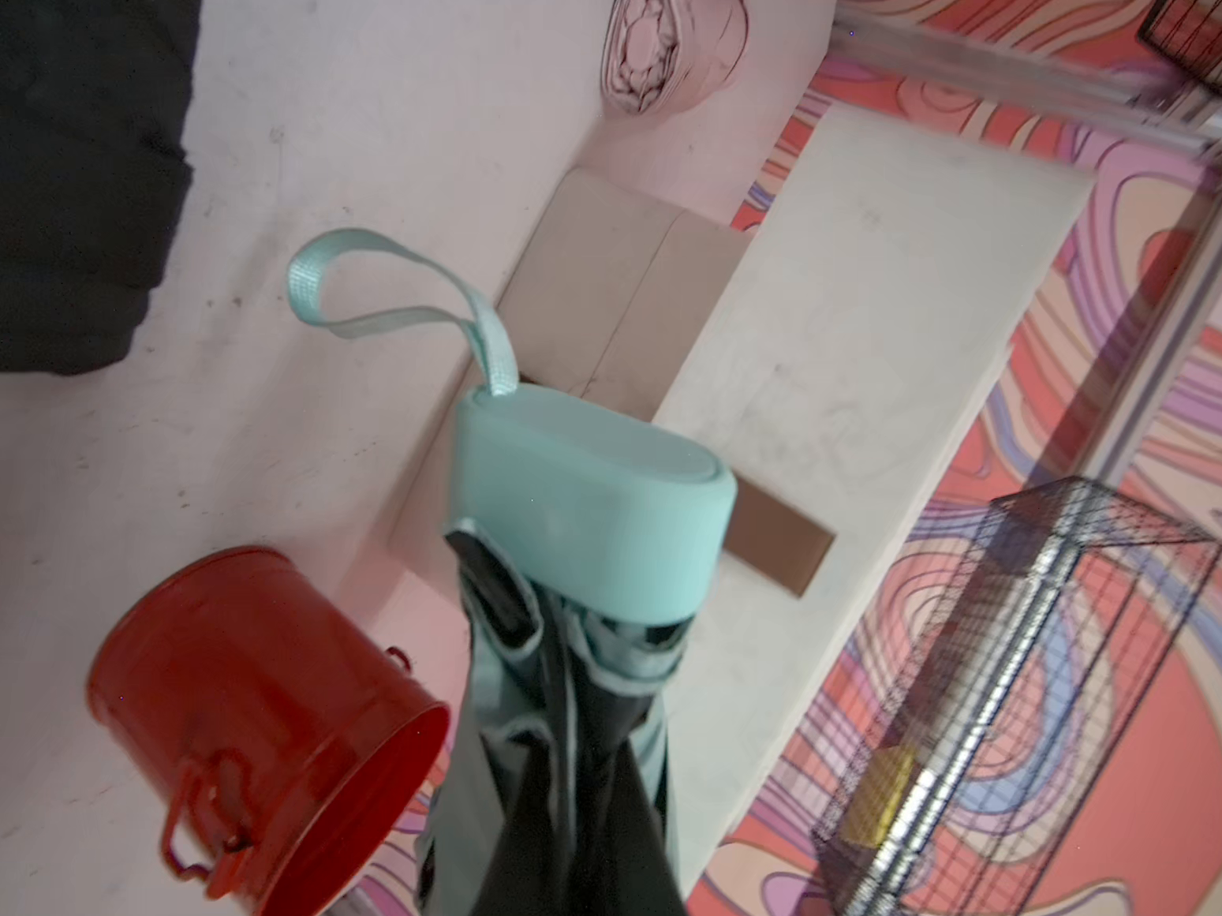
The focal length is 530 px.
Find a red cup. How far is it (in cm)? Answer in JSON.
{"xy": [271, 720], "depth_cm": 19.3}
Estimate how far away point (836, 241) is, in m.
0.168
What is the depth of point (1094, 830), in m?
0.513
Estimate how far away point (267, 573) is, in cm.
23.6
